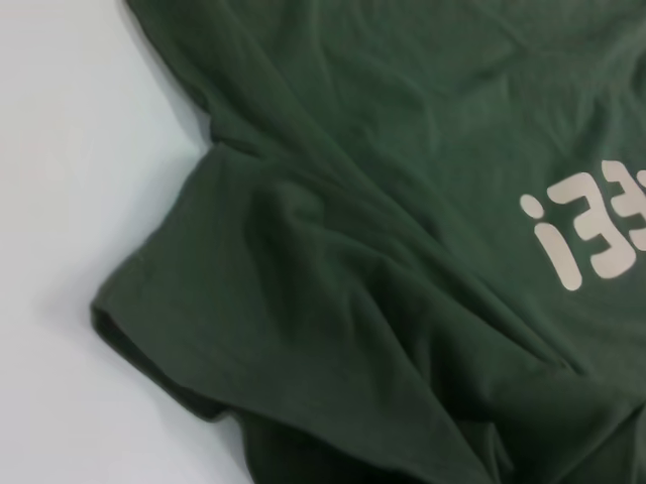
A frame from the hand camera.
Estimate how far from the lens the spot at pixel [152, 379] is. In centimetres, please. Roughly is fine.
20 centimetres
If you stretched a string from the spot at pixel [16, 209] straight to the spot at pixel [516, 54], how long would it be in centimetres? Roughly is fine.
28 centimetres
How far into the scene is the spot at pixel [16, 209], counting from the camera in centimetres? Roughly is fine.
21 centimetres
